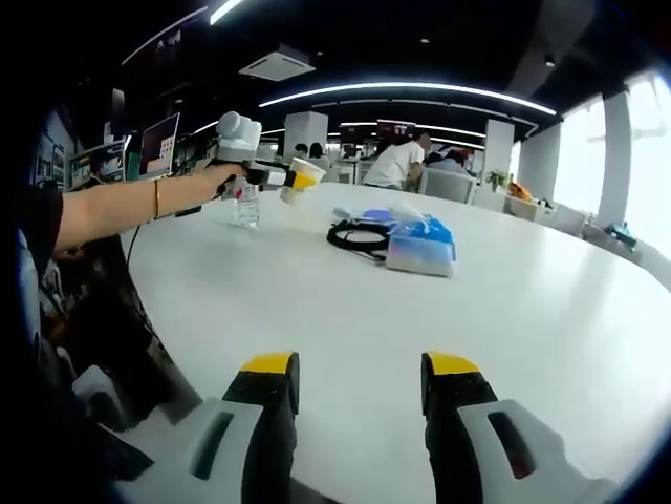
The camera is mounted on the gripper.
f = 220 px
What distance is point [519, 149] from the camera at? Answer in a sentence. That's 153.3 in.
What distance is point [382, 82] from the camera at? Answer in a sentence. That's 135.6 in.
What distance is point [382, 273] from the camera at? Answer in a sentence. That's 12.4 in.
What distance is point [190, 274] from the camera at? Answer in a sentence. That's 10.6 in.
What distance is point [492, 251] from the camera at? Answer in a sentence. That's 17.0 in.
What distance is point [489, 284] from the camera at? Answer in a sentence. That's 11.7 in.
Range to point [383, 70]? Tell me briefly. 126.2 in from the camera.
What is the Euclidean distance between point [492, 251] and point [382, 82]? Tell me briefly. Looks like 181.5 in.
